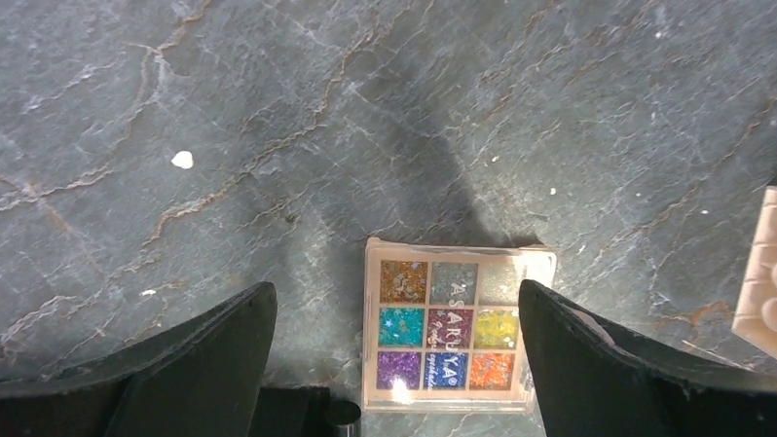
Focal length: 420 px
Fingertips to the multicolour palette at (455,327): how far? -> About 3.5 centimetres from the multicolour palette at (455,327).
